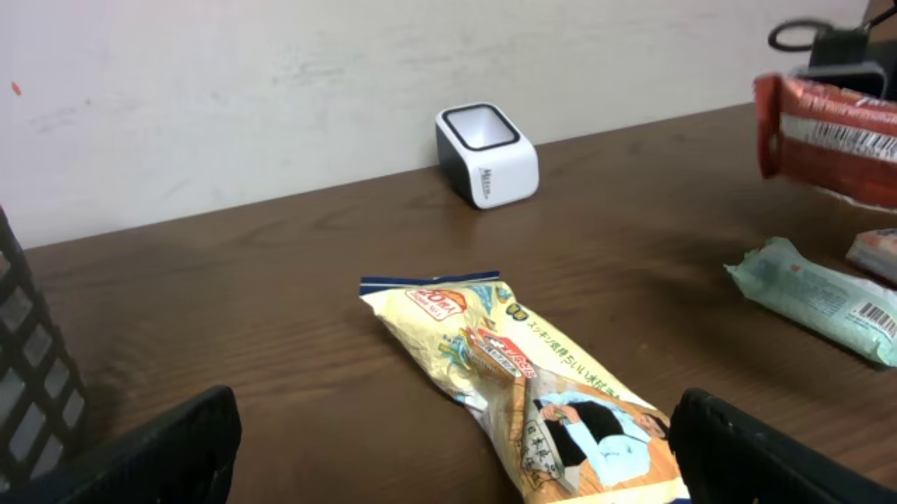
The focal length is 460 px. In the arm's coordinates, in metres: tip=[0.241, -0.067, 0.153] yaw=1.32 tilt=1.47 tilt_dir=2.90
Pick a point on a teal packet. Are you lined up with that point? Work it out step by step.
Teal packet: at (833, 301)
Spot straight below the gripper: below the picture
Offset right in the picture ≈ 0.251 m
Offset up in the picture ≈ 0.180 m
Picture right, in the arm's axes = (cos(yaw), sin(yaw)) = (cos(1.32), sin(1.32)) = (0.248, 0.969)
Picture up, in the arm's axes = (-sin(yaw), cos(yaw)) = (-0.969, 0.248)
Move = offset right · picture right + offset up · picture up = 0.251 · (0.248, 0.969) + 0.180 · (-0.969, 0.248) = (-0.112, 0.288) m
Target = tip + move = (0.241, -0.067) + (-0.112, 0.288) = (0.129, 0.221) m
Distance to move = √((-0.112)² + 0.288²) = 0.309 m
Lined up (within 0.02 m)? 0.309 ≥ 0.02, so no
